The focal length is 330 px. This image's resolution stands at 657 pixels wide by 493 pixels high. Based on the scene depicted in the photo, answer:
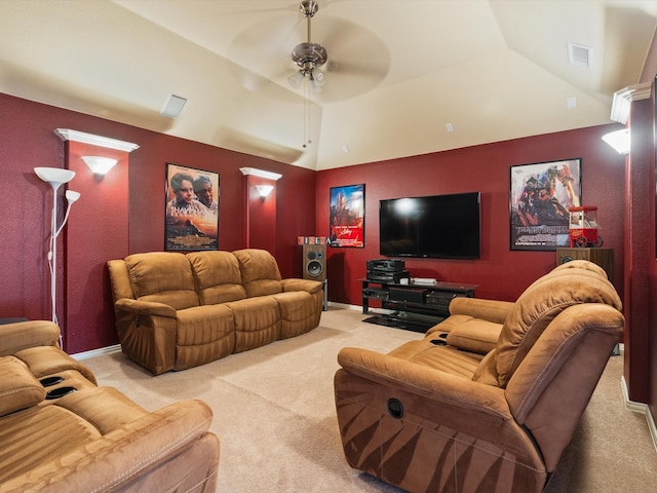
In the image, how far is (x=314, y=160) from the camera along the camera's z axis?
6.33 m

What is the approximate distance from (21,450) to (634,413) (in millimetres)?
3552

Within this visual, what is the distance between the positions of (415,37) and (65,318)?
457cm

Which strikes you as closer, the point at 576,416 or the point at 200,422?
the point at 200,422

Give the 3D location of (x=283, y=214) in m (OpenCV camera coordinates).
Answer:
(-0.80, -0.58, 5.98)

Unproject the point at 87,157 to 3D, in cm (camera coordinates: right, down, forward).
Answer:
(-247, -91, 342)

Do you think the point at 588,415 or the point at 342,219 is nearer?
the point at 588,415

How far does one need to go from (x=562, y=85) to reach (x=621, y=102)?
115 centimetres

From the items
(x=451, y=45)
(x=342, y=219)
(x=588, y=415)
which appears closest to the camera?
(x=588, y=415)

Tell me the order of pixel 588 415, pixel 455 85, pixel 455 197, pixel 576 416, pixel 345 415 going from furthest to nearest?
pixel 455 197 → pixel 455 85 → pixel 588 415 → pixel 345 415 → pixel 576 416

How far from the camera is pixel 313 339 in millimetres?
4184

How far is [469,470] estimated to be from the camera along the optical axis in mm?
1330

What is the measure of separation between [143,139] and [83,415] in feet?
11.7

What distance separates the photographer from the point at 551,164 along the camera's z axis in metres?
4.22

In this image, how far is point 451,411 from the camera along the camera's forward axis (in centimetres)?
135

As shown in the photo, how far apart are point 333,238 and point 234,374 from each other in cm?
370

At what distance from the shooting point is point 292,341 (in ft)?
13.4

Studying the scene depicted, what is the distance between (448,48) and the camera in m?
3.50

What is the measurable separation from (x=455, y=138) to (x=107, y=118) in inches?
176

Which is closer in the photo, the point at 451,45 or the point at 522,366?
the point at 522,366

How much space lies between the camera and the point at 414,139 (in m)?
5.11

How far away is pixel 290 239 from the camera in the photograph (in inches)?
241

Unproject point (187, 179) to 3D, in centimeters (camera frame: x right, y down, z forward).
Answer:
(-192, -92, 453)
